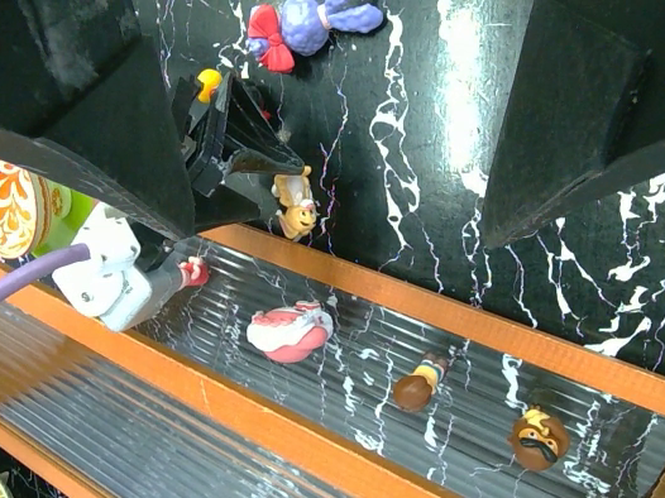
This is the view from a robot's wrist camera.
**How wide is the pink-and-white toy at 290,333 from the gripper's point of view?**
About 0.038 m across.

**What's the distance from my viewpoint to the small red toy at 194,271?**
Depth: 0.401 m.

